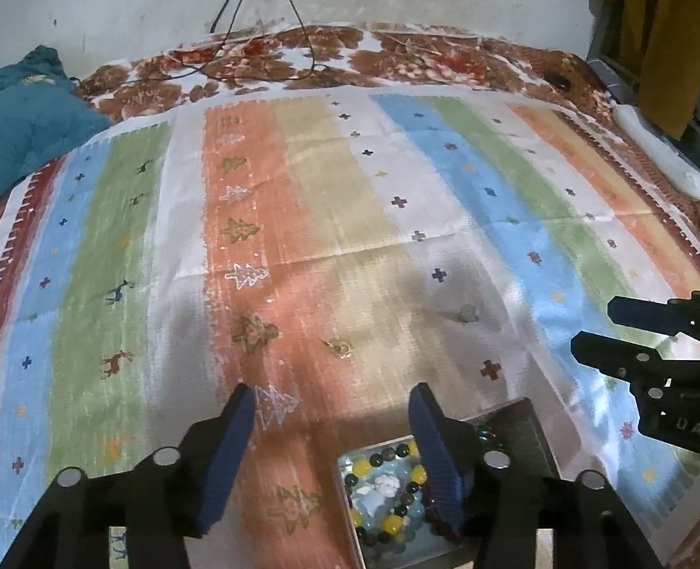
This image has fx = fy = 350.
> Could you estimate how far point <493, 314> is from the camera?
approx. 326 mm
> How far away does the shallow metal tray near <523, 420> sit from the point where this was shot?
approx. 210 mm
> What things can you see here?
I can see a striped cloth, an open container with beads, black gripper fingers, a floral fabric, dark cables, a teal fabric item and a brown hanging cloth.
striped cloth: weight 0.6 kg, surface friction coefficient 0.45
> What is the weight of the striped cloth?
The striped cloth's weight is given as 0.6 kg.
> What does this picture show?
A robot's black grippers are over a striped, patterned cloth, with an open container of colourful beads between the fingers of the nearest one.
